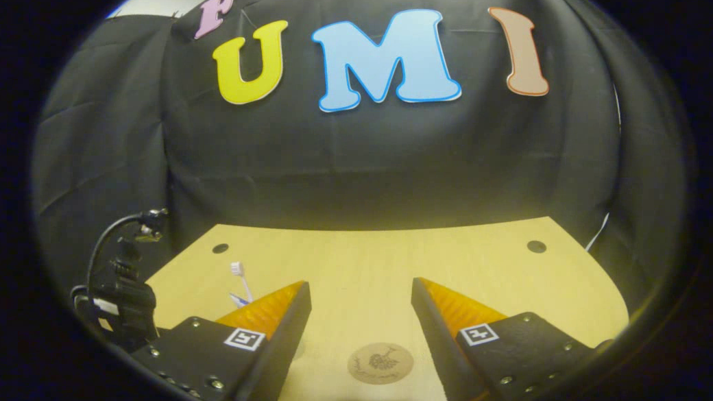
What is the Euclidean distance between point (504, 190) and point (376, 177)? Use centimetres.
35.1
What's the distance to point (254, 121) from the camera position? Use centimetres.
58.2
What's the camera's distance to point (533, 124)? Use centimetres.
38.1
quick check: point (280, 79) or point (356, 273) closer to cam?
point (356, 273)
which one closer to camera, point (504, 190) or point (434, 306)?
point (434, 306)
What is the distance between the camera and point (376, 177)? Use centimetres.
56.9
